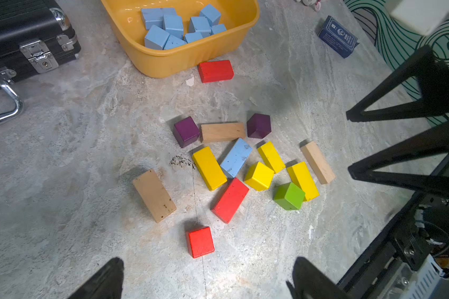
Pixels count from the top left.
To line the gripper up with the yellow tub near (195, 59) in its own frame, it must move 0.10 m up.
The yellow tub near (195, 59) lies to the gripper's left.
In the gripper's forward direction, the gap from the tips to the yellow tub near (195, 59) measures 0.28 m.
